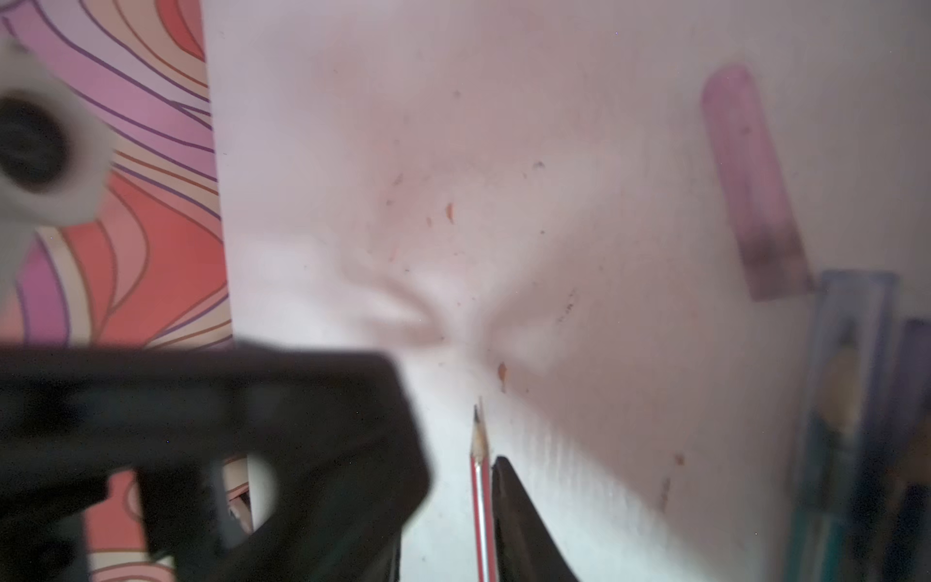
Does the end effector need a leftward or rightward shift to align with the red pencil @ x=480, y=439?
right

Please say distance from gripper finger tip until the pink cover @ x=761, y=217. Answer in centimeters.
9.9

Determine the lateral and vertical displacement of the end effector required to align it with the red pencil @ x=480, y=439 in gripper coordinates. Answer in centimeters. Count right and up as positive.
1.1, -2.3

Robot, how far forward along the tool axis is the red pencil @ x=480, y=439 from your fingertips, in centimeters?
3.1

